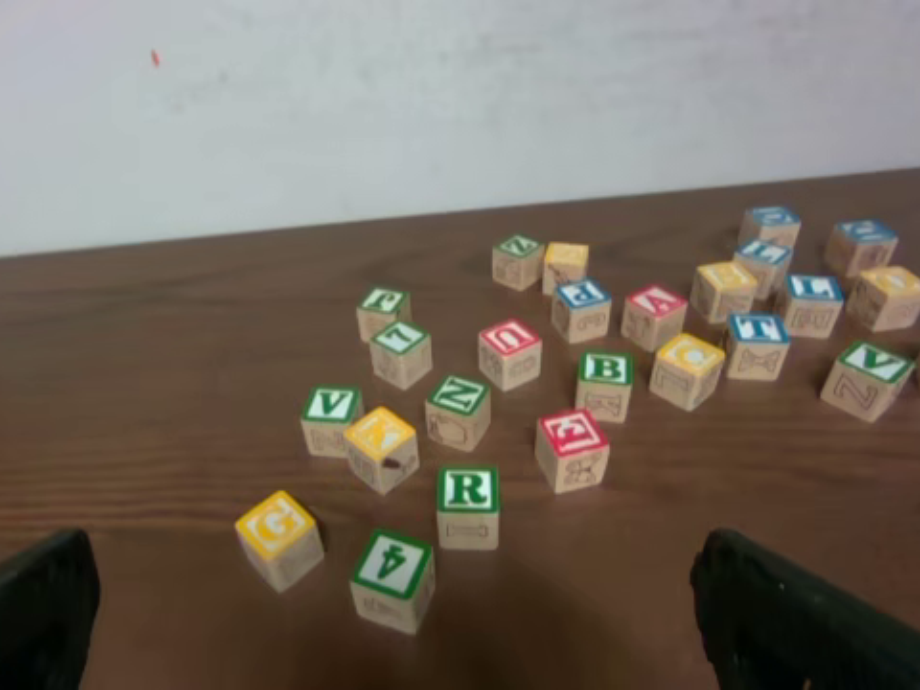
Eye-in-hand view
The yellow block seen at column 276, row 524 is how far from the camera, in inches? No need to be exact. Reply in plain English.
In camera coordinates, the yellow block seen at column 276, row 524 has a depth of 12 in.
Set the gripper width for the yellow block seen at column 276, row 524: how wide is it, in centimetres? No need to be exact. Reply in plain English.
The real width of the yellow block seen at column 276, row 524 is roughly 3 cm.
